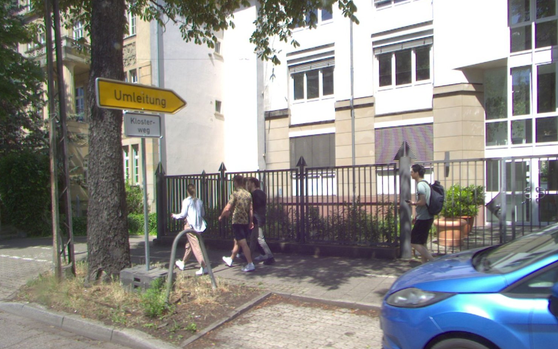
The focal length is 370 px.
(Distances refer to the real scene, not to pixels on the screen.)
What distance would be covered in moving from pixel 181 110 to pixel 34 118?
1681 centimetres

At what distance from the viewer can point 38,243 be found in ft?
42.3

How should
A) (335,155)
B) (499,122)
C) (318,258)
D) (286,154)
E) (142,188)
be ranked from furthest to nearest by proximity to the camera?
(142,188)
(286,154)
(335,155)
(499,122)
(318,258)

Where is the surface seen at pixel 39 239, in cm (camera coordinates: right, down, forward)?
(-883, 233, 1401)

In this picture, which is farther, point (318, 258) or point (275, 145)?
point (275, 145)

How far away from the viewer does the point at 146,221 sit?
17.2 meters

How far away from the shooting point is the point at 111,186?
19.2 ft

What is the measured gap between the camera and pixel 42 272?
7.90m

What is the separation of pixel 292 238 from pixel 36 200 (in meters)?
11.5

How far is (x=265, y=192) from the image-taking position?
306 inches

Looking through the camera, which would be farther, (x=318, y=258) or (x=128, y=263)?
(x=318, y=258)

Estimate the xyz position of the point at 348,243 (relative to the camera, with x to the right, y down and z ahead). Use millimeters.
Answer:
(1577, 1506, 8159)

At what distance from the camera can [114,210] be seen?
5.96 m

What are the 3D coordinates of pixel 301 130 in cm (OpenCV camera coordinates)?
(99, -178, 1561)

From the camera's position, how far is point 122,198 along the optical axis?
19.5ft

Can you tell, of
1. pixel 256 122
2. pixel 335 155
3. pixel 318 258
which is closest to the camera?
pixel 318 258

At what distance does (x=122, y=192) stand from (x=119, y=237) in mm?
684

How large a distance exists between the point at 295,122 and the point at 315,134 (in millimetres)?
1263

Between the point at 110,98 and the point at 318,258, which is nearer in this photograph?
the point at 110,98

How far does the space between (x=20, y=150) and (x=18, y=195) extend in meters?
4.29

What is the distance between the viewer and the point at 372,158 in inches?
547

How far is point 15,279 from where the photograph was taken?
746cm

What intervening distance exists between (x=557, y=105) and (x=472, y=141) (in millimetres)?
4730
